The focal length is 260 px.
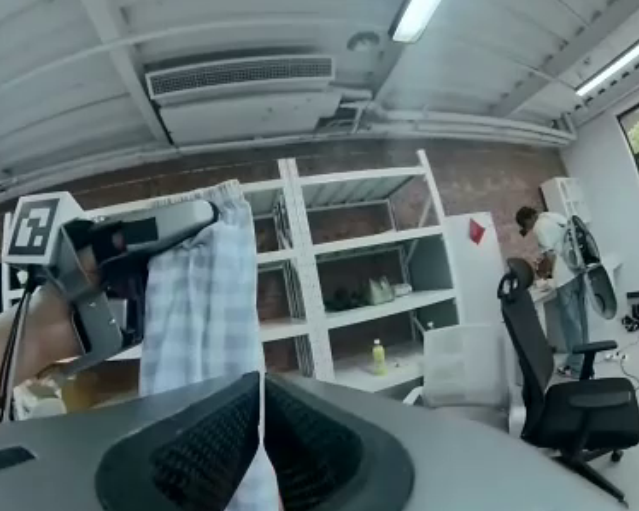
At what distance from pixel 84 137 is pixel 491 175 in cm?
445.3

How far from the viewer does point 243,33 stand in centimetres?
135.5

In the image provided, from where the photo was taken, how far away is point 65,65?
37.73 inches

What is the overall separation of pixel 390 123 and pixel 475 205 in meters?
1.343

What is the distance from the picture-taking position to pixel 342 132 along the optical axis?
2.248m

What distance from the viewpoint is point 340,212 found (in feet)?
7.455

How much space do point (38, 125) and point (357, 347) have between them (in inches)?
133.99

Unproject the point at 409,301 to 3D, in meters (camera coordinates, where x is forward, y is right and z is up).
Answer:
(1.617, 0.566, -0.286)

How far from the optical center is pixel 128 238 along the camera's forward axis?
0.528 feet

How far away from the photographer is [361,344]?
2119 mm

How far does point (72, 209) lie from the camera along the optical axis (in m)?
0.150

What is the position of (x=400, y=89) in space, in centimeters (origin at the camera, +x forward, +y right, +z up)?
(235.1, 87.4, 164.3)

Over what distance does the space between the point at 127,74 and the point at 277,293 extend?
192.4 centimetres

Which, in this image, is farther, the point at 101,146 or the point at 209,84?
the point at 101,146

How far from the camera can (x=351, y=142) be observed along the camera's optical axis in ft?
8.080

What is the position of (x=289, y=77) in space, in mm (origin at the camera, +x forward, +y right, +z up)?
(1552, -160, 1218)

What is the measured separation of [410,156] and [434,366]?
2.069 meters

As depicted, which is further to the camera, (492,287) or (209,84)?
(492,287)

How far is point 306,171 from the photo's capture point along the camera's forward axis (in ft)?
7.467

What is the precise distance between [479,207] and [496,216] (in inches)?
10.86
